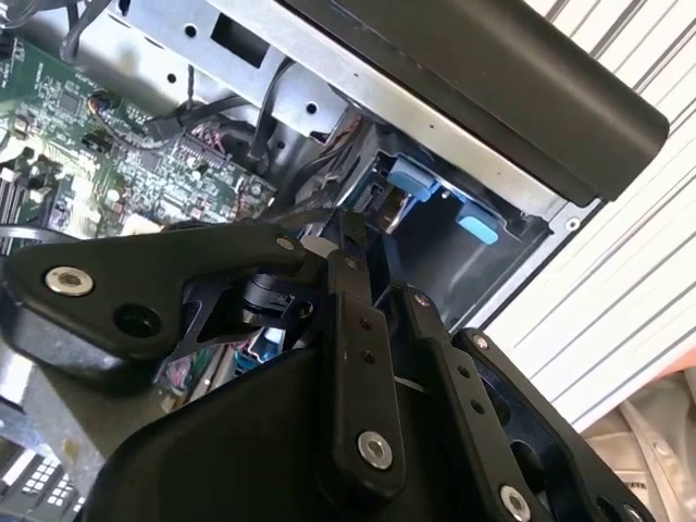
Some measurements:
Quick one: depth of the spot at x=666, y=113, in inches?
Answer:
It's roughly 11 inches from the lens.
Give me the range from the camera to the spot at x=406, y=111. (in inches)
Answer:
Depth: 5 inches.
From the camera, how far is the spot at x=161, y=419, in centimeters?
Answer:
The spot at x=161, y=419 sits about 6 centimeters away.
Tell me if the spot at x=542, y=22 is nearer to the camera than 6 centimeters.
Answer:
no
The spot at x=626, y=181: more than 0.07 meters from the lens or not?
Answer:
yes
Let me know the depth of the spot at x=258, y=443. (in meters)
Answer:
Looks like 0.06 meters.
